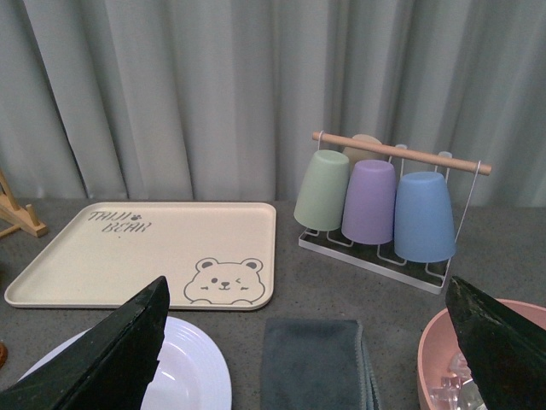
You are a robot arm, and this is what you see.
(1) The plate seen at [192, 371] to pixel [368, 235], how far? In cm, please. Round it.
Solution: 29
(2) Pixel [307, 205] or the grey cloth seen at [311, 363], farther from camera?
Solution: pixel [307, 205]
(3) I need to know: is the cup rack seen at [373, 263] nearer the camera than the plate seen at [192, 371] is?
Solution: No.
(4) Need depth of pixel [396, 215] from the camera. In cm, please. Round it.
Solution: 46
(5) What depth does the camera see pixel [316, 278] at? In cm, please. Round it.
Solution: 51
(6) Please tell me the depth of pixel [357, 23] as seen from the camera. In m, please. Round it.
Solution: 0.57
